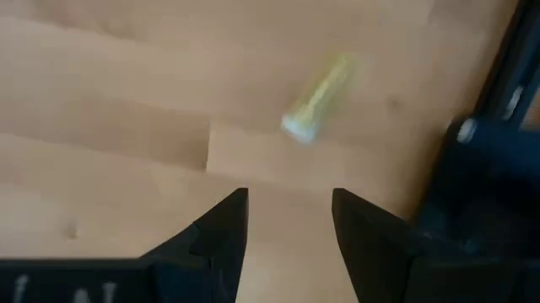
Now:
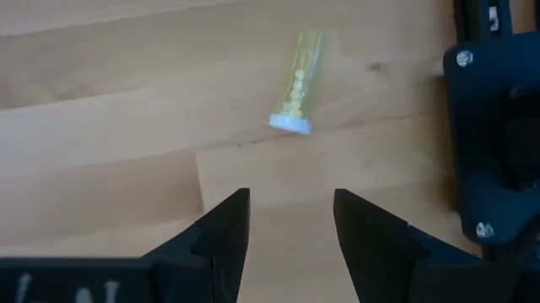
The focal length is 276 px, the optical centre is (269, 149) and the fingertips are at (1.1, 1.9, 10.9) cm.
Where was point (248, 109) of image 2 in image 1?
[268, 103]
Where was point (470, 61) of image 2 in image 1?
[470, 136]
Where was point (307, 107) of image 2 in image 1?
[318, 118]
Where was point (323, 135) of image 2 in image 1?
[322, 145]
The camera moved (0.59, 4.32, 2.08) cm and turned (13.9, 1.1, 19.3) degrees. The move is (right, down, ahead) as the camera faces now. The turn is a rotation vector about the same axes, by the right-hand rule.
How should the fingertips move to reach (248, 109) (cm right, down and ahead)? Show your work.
Same point in image 1: (268, 103)
Lens distortion: small
Without the rotation = (268, 103) rotated by (-13.9, -1.1, -19.3) degrees = (259, 173)
Disparity in y = 173 - 109 = 64 px
Pixels from centre = 173 - 149 = 24 px
Depth = (focal length * move down - pixels from centre * move ahead) / disparity = (276 * 4.32 - 24 * 2.08) / 64 = (1192.32 - 49.92) / 64 = 1142.4 / 64 = 17.9 cm
Right of the camera = (x - centre x) * depth / focal length = (248 - 269) * 17.9 / 276 = -1.4 cm
Down from the camera = (y - centre y) * depth / focal length = (109 - 149) * 17.9 / 276 = -2.6 cm
From the fingertips = (right, down, depth) - fingertips = (-1.4, -2.6, 17.9) - (1.1, 1.9, 10.9) = (-2.5, -4.5, 7.0) cm
Between the fingers? no
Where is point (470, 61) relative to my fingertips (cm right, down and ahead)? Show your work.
Same point in image 1: (470, 136)
Lens distortion: small
Without the rotation = (470, 136) rotated by (-13.9, -1.1, -19.3) degrees = (456, 138)
Disparity in y = 138 - 61 = 77 px
Pixels from centre = 138 - 149 = -11 px
Depth = (focal length * move down - pixels from centre * move ahead) / disparity = (276 * 4.32 - (-11) * 2.08) / 77 = (1192.32 - (-22.88)) / 77 = 1215.2 / 77 = 15.8 cm
Right of the camera: about 11.7 cm
Down from the camera: about -5.1 cm
From the fingertips = (right, down, depth) - fingertips = (11.7, -5.1, 15.8) - (1.1, 1.9, 10.9) = (10.6, -7.0, 4.9) cm
Between the fingers? no
